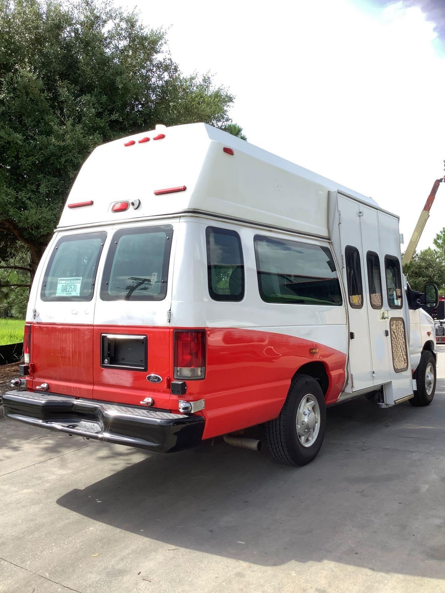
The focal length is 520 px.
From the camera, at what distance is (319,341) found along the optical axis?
5.27 meters

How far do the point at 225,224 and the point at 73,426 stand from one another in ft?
6.88

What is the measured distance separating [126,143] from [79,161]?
166 inches

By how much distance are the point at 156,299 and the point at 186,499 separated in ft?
5.75

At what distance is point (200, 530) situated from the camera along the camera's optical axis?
3.80m

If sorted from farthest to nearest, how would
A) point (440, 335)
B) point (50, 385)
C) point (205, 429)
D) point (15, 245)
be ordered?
point (440, 335) → point (15, 245) → point (50, 385) → point (205, 429)

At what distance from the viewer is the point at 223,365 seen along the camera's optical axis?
406cm

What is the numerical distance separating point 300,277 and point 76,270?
219 centimetres

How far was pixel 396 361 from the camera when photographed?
22.4 ft

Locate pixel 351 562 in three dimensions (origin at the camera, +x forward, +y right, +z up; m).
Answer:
(3.31, 0.83, -1.71)

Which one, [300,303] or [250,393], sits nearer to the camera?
[250,393]

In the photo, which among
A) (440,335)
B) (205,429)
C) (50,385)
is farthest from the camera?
(440,335)

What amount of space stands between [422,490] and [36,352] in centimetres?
369

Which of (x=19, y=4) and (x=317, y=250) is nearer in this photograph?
(x=317, y=250)

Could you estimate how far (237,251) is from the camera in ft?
14.5

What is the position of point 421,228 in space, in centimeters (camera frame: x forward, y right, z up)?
(2383, 918, 317)

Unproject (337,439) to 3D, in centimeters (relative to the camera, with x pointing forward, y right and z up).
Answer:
(613, 137, -171)

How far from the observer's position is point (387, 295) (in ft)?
22.3

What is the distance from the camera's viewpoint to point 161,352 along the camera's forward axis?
396 centimetres

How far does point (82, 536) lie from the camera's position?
3.73 metres

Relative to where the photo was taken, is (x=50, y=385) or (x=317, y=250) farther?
(x=317, y=250)

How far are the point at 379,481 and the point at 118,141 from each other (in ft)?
13.4

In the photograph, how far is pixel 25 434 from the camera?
6.58 metres
